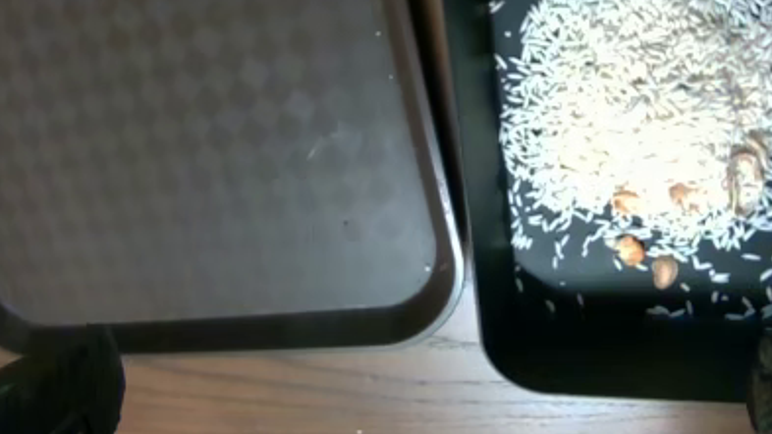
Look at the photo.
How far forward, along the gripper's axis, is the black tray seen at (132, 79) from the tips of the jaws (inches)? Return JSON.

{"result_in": 8.2}

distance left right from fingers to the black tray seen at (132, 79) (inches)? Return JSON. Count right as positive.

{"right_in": -5.4}

